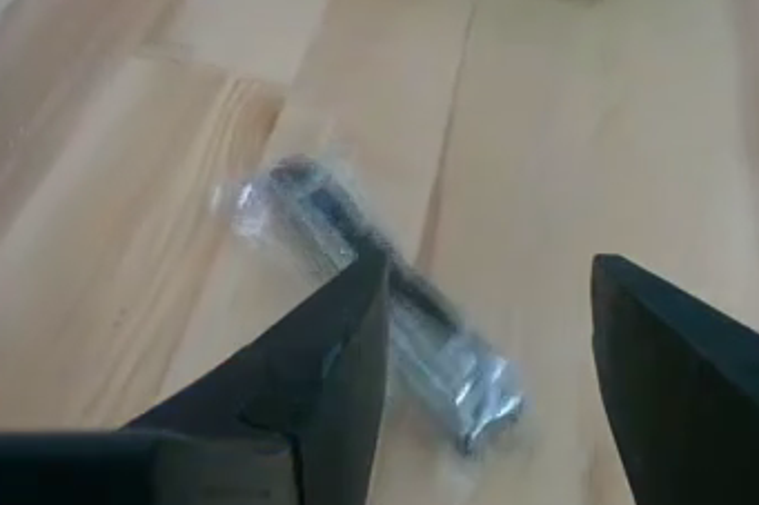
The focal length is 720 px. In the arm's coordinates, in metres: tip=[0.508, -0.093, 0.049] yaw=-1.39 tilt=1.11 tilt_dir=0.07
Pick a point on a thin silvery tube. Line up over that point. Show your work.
Thin silvery tube: at (432, 343)
Going straight down, the gripper lands at: (431, 427)
Error right in the picture: about -0.001 m
Error up in the picture: about 0.018 m
Picture right, in the arm's axes = (cos(yaw), sin(yaw)) = (cos(-1.39), sin(-1.39)) = (0.180, -0.984)
Picture up, in the arm's axes = (-sin(yaw), cos(yaw)) = (0.984, 0.180)
Move = error right * picture right + error up * picture up = -0.001 * (0.180, -0.984) + 0.018 * (0.984, 0.180) = (0.018, 0.004) m
New position = tip + move = (0.508, -0.093) + (0.018, 0.004) = (0.526, -0.089) m
Distance to move = sqrt(0.018^2 + 0.004^2) = 0.018 m
Lined up already (within 0.02 m)? 0.018 < 0.02, so yes
